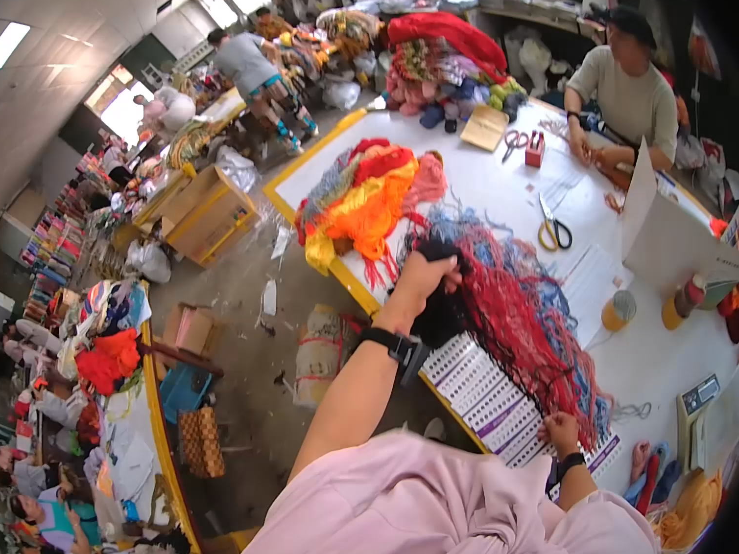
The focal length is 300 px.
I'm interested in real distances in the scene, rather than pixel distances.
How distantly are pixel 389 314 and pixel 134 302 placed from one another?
163.7 centimetres

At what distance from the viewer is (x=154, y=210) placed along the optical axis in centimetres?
242.2

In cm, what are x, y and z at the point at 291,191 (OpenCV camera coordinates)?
(-35.4, -39.7, 132.2)

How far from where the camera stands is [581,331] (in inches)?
25.24

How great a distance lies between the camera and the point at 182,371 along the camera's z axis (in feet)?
5.531

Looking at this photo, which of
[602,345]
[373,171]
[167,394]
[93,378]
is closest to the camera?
[602,345]

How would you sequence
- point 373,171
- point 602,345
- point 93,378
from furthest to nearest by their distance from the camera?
point 93,378, point 373,171, point 602,345

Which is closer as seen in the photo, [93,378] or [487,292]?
[487,292]

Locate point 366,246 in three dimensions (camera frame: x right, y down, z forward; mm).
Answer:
(-9, -97, 973)

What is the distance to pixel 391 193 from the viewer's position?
974mm

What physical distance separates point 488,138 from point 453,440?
4.213ft

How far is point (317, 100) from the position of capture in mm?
3502

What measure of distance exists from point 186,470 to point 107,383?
0.688m

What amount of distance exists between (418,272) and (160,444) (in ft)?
4.206

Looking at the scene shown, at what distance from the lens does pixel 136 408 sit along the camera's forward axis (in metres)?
1.060

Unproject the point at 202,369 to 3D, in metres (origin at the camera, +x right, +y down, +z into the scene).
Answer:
(-1.111, 0.629, 1.739)

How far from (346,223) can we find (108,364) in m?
1.544

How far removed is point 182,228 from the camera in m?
2.089

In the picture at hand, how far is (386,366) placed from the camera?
0.378m

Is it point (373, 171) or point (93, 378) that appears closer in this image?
point (373, 171)

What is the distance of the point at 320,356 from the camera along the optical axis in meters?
1.108

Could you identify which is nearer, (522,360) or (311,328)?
(522,360)

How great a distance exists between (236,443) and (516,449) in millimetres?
1627
